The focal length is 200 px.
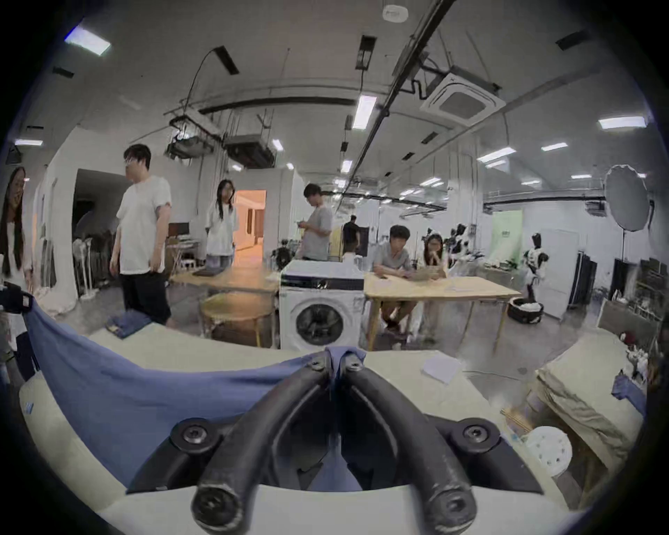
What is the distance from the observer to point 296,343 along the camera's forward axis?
138.8 cm

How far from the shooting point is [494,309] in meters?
3.01

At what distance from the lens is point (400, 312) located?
82.57 inches

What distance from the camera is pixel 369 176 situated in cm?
801.2

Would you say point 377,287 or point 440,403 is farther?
point 377,287

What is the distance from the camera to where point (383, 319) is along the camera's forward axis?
2.28 meters

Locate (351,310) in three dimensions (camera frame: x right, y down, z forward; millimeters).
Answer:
(121, 300, 1362)

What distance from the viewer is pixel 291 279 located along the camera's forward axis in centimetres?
130.2

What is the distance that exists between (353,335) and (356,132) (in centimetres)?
760.5

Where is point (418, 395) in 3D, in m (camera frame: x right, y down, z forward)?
(0.319, 0.487, 0.609)

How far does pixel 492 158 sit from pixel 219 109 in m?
6.22

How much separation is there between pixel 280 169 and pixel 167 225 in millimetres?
5471

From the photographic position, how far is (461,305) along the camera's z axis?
3274 millimetres

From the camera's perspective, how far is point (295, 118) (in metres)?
5.48

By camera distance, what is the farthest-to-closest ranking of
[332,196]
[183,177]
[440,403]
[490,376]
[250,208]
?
[332,196]
[250,208]
[183,177]
[490,376]
[440,403]

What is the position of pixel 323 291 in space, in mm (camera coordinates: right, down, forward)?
(-71, 158, 1317)

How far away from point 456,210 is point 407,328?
5.04 metres

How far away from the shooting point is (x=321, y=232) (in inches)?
85.07

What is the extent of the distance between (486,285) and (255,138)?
18.146ft

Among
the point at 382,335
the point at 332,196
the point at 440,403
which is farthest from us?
the point at 332,196

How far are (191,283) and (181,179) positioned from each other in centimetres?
517.6

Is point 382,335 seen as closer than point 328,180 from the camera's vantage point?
Yes

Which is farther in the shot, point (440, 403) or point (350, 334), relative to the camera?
point (350, 334)
